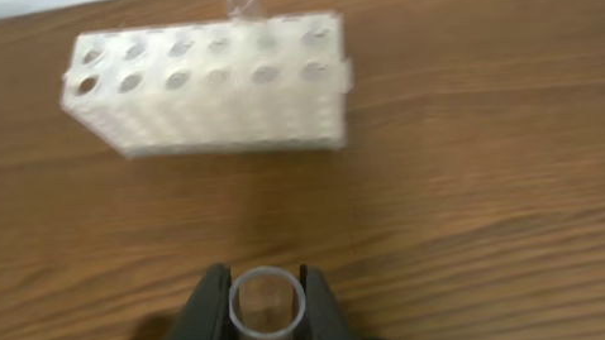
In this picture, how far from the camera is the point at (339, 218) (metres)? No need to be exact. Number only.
0.31
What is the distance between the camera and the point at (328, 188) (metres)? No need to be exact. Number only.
0.32
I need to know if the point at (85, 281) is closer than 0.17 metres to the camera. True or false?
False.
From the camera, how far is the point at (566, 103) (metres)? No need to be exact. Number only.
0.33
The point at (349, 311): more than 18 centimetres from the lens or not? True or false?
True.
